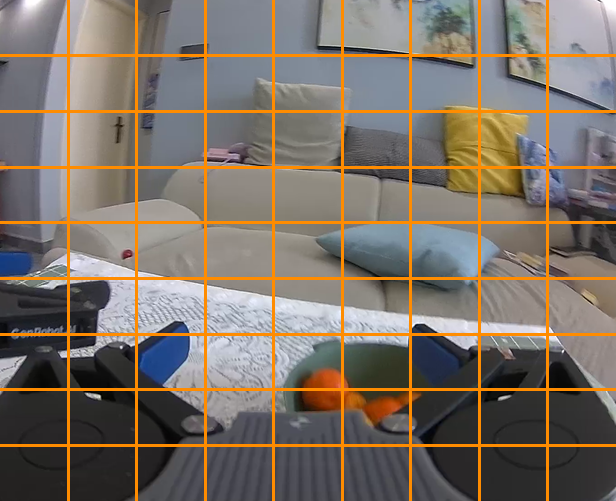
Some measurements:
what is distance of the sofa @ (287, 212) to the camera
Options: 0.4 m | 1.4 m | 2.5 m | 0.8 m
1.4 m
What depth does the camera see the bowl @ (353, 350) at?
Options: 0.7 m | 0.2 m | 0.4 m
0.4 m
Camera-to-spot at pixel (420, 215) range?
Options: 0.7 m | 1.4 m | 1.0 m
1.4 m
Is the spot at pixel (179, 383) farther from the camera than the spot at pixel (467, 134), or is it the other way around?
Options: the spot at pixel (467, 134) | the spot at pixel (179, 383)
the spot at pixel (467, 134)
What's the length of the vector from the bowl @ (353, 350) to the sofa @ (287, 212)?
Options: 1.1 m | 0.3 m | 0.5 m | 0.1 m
1.1 m
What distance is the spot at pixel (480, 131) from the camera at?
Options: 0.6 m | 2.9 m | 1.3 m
1.3 m
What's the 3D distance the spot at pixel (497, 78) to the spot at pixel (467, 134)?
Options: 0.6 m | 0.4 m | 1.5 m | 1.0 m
0.4 m
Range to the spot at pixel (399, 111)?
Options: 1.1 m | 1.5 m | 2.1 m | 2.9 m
1.5 m
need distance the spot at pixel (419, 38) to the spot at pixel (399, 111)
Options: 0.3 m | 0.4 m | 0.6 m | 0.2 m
0.4 m
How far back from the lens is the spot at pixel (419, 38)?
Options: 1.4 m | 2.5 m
1.4 m
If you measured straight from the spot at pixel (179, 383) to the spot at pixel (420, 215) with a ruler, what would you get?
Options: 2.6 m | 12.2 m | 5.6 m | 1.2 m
1.2 m
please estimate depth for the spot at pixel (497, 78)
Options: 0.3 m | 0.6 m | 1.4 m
1.4 m
